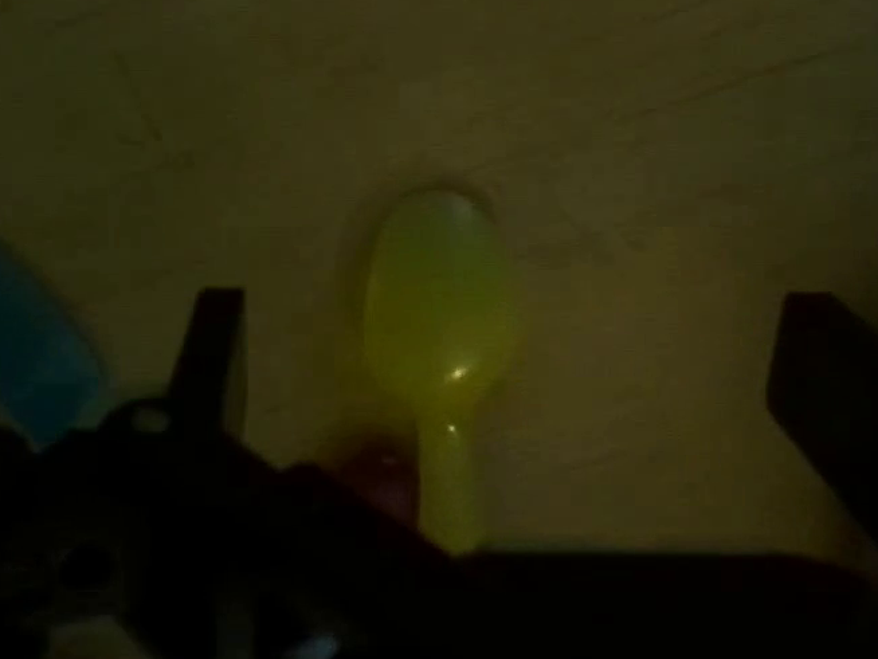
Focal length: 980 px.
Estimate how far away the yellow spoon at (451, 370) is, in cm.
21.7
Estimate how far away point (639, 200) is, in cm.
19.9
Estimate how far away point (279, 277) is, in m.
0.200
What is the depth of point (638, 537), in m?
0.254
